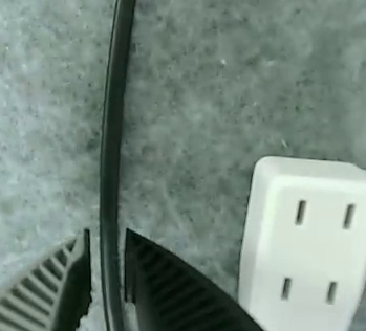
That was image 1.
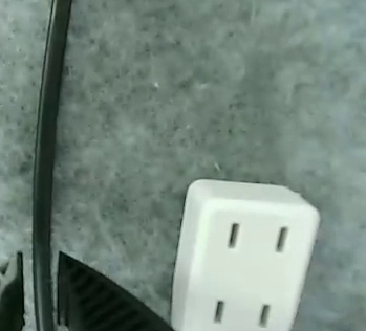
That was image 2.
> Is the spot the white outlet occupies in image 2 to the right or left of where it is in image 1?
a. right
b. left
b
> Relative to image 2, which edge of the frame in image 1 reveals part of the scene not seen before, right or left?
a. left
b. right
a
